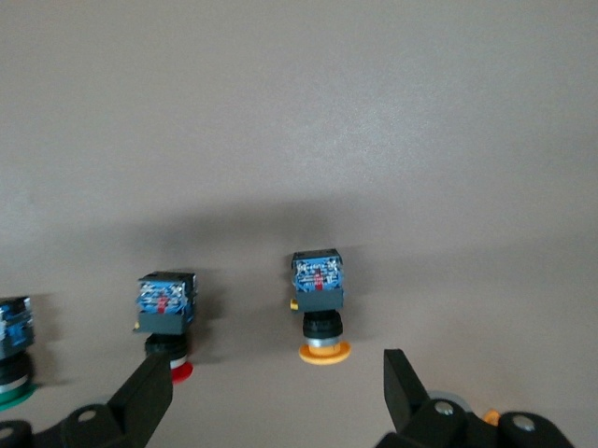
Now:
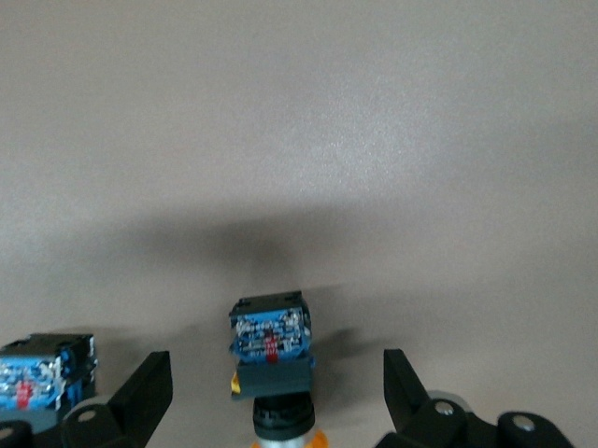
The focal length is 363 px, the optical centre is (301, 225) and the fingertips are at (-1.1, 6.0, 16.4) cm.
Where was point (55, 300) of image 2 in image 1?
[171, 249]
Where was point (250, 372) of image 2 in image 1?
[304, 296]
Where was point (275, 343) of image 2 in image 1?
[321, 278]
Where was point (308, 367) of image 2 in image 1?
[341, 294]
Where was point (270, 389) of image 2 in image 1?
[316, 307]
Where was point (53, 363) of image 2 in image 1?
[180, 286]
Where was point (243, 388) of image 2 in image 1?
[299, 306]
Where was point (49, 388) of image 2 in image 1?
[178, 302]
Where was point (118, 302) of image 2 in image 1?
[211, 253]
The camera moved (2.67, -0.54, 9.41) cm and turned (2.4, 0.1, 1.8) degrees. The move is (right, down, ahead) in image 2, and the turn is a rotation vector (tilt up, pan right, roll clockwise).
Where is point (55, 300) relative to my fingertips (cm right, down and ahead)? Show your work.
Same point in image 1: (171, 249)
Lens distortion: small
Corrected for the turn = (171, 249) rotated by (-2.4, -0.1, -1.8) degrees = (171, 268)
Shift in x = 171 - 55 = 116 px
Pixels from centre = 171 - 301 = -130 px
Depth = (focal length × move right - pixels from centre × move ahead) / shift = (363 × 2.67 - (-130) × 9.41) / 116 = (969.21 - (-1223.3)) / 116 = 2192.51 / 116 = 18.9 cm
Right of the camera ≈ -13.0 cm
Down from the camera ≈ 3.9 cm
Offset = (right, down, depth) - fingertips = (-13.0, 3.9, 18.9) - (-1.1, 6.0, 16.4) = (-11.9, -2.1, 2.5) cm
Between the fingers? no
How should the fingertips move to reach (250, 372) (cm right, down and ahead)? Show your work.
Same point in image 1: (304, 296)
Lens distortion: small
Corrected for the turn = (304, 296) rotated by (-2.4, -0.1, -1.8) degrees = (306, 312)
Shift in y = 312 - 372 = -60 px
Pixels from centre = 312 - 225 = 87 px
Depth = (focal length × move down - pixels from centre × move ahead) / shift = (363 × (-0.54) - 87 × 9.41) / (-60) = (-196.02 - 818.67) / (-60) = -1014.69 / (-60) = 16.9 cm
Right of the camera = (x - centre x) × depth / focal length = (250 - 301) × 16.9 / 363 = -2.4 cm
Down from the camera = (y - centre y) × depth / focal length = (372 - 225) × 16.9 / 363 = 6.8 cm
Offset = (right, down, depth) - fingertips = (-2.4, 6.8, 16.9) - (-1.1, 6.0, 16.4) = (-1.3, 0.8, 0.5) cm
Between the fingers? maybe
